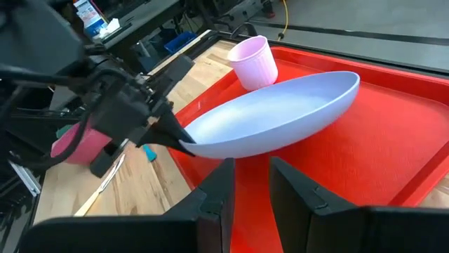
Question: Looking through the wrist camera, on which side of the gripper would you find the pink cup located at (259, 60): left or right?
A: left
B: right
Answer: B: right

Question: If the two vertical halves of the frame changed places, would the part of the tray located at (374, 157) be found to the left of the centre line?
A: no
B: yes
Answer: B: yes

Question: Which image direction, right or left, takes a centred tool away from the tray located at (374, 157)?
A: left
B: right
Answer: A: left

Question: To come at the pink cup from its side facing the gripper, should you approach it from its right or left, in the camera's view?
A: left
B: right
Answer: A: left

